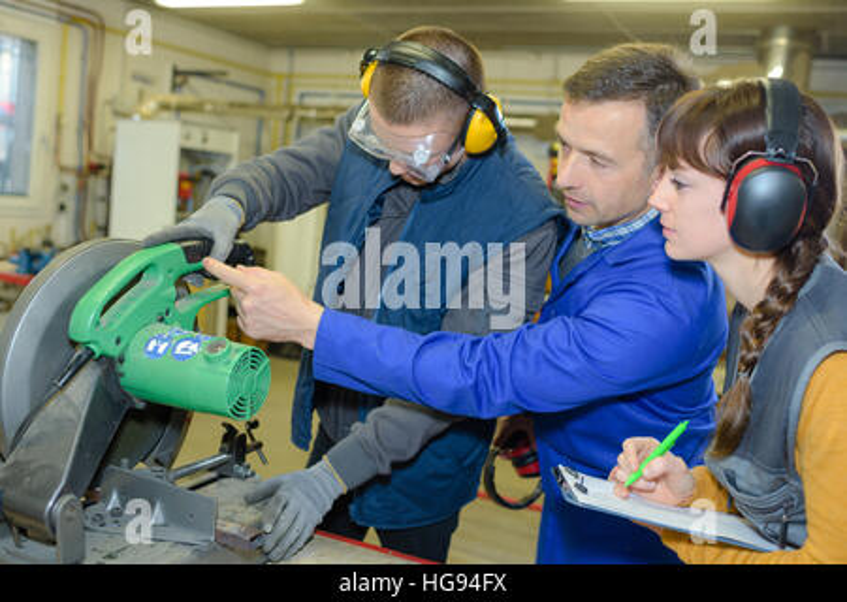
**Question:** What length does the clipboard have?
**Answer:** approx. 1.0 ft

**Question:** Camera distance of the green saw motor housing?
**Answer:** approx. 4.8 ft

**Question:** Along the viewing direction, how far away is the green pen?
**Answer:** approx. 4.5 ft

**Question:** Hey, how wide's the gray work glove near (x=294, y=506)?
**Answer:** approx. 0.3 ft

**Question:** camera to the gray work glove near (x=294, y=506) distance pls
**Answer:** approx. 4.9 ft

